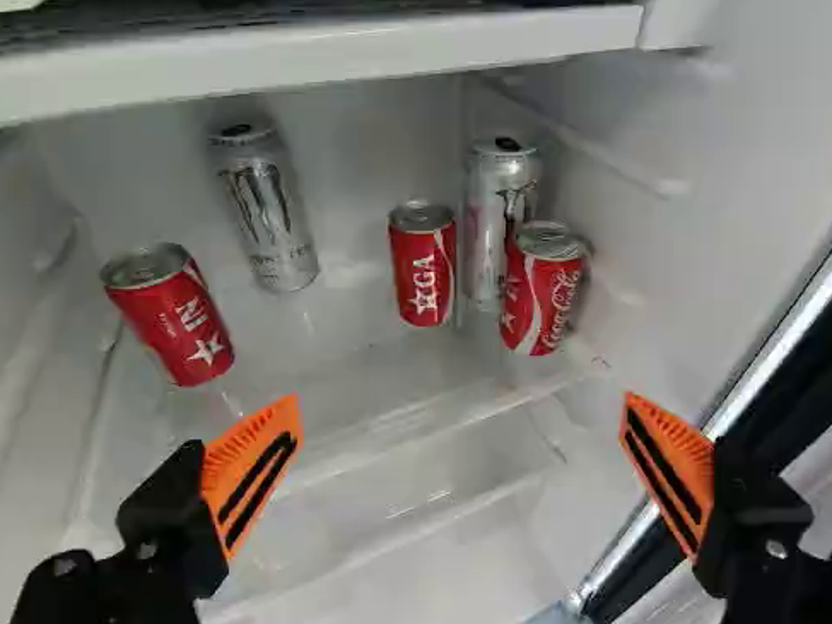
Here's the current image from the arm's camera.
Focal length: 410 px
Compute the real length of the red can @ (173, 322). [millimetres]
108
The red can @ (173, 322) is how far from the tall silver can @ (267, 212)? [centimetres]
12.2
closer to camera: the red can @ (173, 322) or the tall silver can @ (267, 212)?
red can
